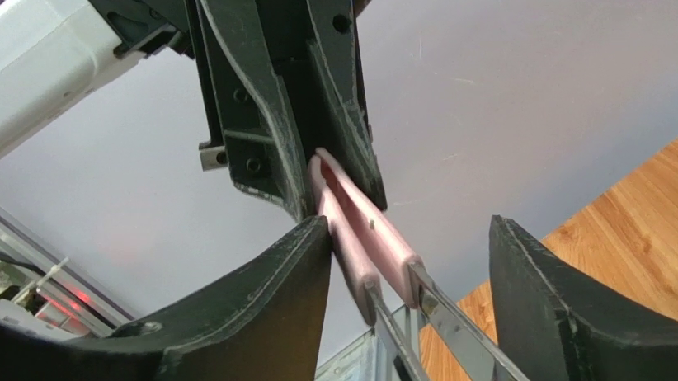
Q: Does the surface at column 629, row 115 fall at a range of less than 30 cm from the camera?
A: No.
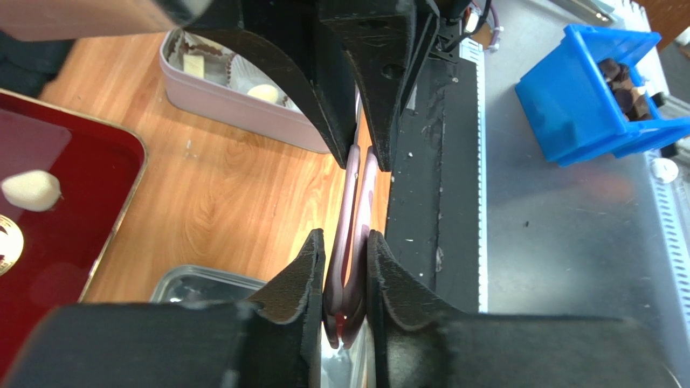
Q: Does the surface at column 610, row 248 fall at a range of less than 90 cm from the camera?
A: Yes.
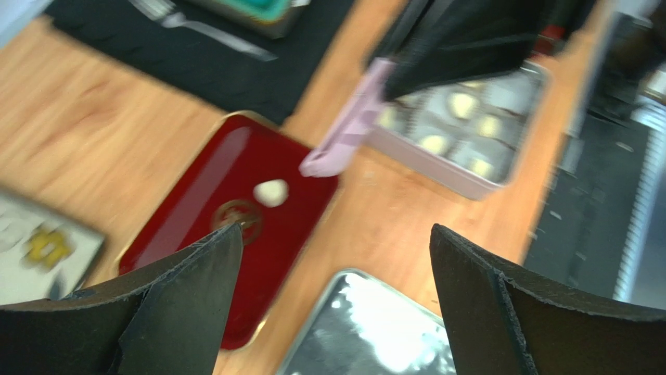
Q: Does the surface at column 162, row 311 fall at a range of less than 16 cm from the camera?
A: Yes.
